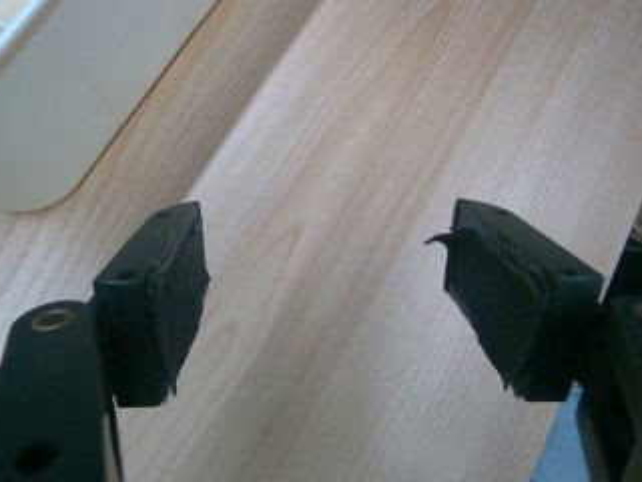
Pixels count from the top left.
Looking through the camera, the box @ column 23, row 129 is about 132 millimetres away.
Relative to the camera, the point at column 606, row 462 sits at a depth of 65 millimetres.
In this image, the depth of the point at column 39, row 296 is roughly 168 millimetres.
The front-to-back separation from the point at column 588, row 338 back to the point at column 167, row 103 is 117 millimetres.
Measured from the camera, the point at column 313, row 33 is 211 millimetres away.
The real-world distance between the box @ column 23, row 129 and the point at column 167, row 103 is approximately 72 millimetres.
